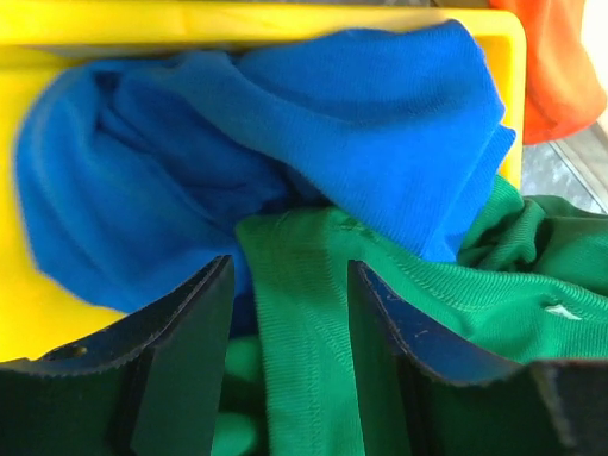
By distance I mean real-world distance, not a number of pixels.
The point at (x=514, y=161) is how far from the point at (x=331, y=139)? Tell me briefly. Estimated: 148 millimetres.
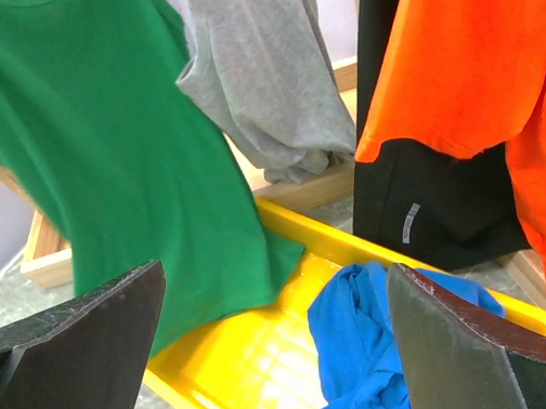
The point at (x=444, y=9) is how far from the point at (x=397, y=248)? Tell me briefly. Estimated: 260 millimetres.
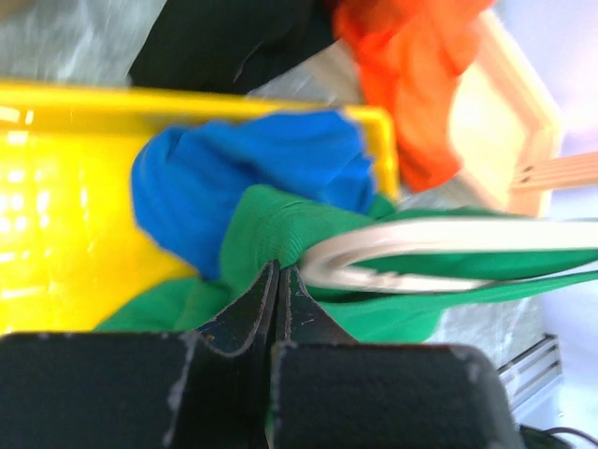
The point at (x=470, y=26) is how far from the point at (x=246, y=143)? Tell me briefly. Estimated: 409 millimetres.
